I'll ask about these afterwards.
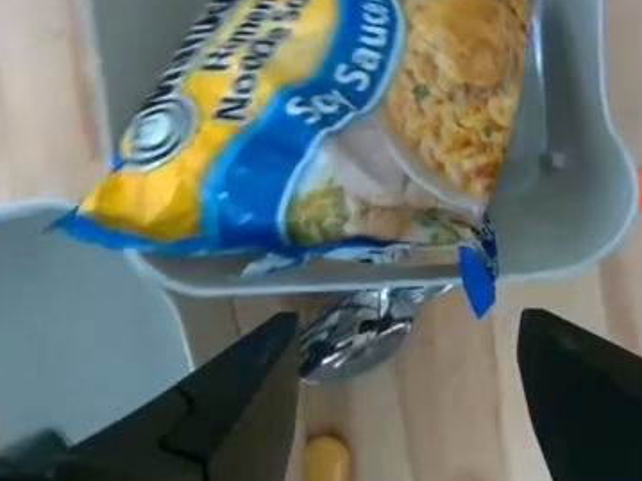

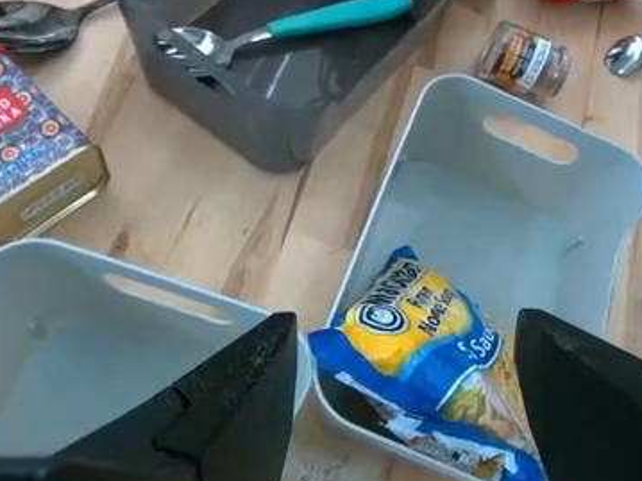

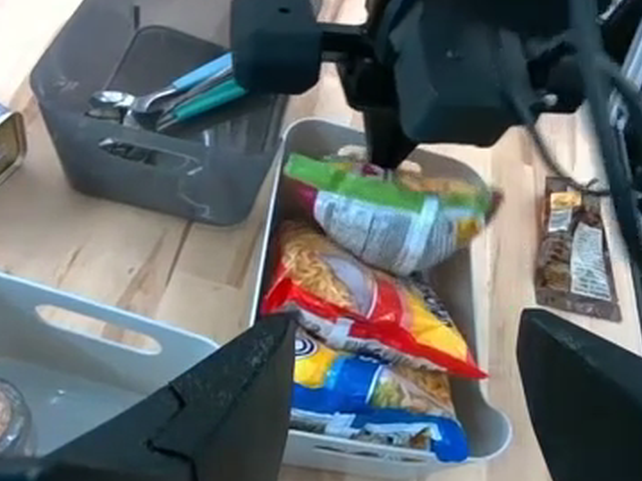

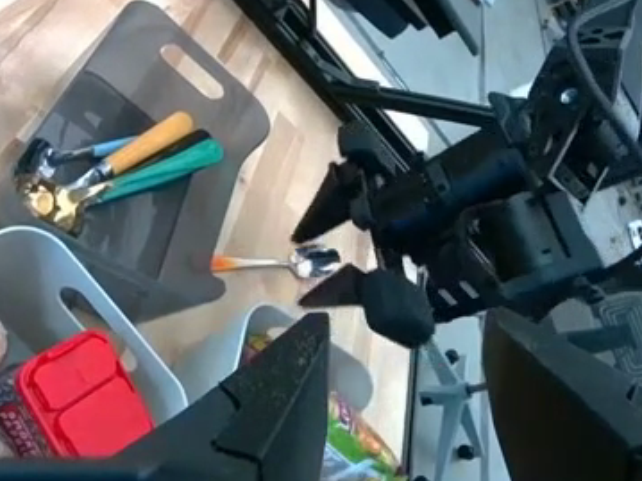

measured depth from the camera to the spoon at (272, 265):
0.538 m.
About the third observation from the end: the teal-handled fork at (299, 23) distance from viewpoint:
0.385 m.
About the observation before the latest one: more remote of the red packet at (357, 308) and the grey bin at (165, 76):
The grey bin.
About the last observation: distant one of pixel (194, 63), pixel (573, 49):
Pixel (194, 63).
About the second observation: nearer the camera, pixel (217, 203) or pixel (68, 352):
Pixel (68, 352).
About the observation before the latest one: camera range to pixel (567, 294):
0.451 m.
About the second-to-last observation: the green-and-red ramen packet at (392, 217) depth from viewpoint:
0.301 m.
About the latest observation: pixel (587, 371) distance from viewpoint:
0.076 m.
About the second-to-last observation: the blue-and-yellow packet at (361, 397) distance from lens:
0.254 m.
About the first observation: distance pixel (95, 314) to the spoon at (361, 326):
0.120 m.
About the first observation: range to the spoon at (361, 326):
0.221 m.
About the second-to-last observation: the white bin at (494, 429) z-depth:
0.297 m.
